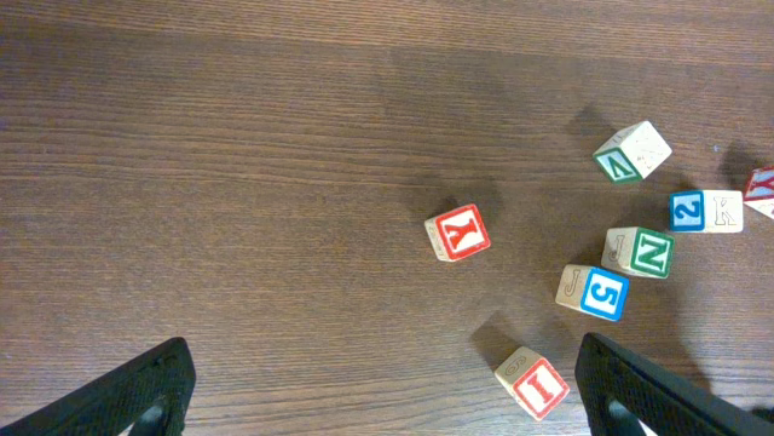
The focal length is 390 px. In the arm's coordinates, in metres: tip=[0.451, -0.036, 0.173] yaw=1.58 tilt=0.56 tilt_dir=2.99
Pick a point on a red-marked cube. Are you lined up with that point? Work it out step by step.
Red-marked cube: pixel (457, 235)
Going straight down, the gripper lands at: (360, 293)
Gap right in the picture ≈ 0.060 m
Gap up in the picture ≈ 0.039 m
Picture right, in the arm's axes = (cos(yaw), sin(yaw)) = (cos(1.58), sin(1.58)) = (-0.009, 1.000)
Picture up, in the arm's axes = (-sin(yaw), cos(yaw)) = (-1.000, -0.009)
Move = gap right × picture right + gap up × picture up = 0.060 × (-0.009, 1.000) + 0.039 × (-1.000, -0.009) = (-0.040, 0.060) m
Goal = tip + move = (0.451, -0.036) + (-0.040, 0.060) = (0.411, 0.024) m
Length of the move = √((-0.040)² + 0.060²) = 0.072 m
Lined up (within 0.02 m)? 0.072 ≥ 0.02, so no
